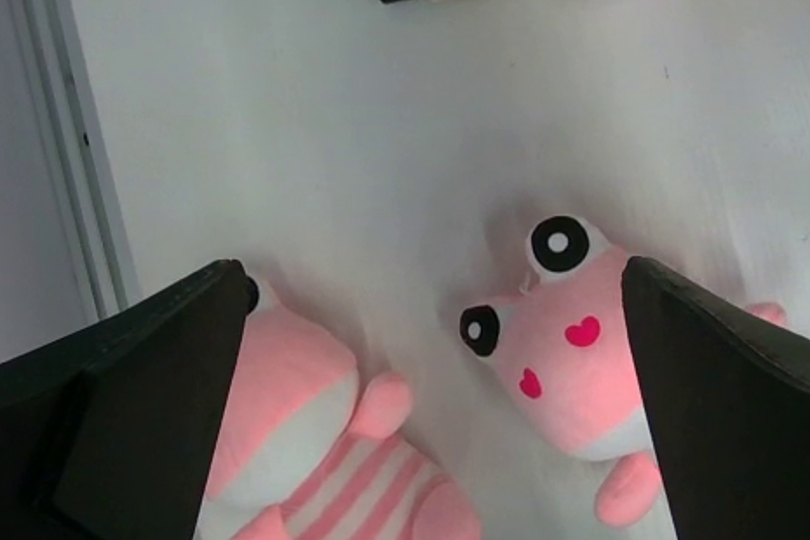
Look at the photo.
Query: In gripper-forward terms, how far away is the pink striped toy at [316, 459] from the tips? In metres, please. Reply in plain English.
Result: About 0.039 meters along the axis.
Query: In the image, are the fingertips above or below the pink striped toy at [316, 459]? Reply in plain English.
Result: In the image, the fingertips are above the pink striped toy at [316, 459].
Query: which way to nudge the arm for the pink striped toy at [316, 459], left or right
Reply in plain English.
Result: It's left for the pink striped toy at [316, 459].
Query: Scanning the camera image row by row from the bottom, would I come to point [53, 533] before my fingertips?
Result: Yes.
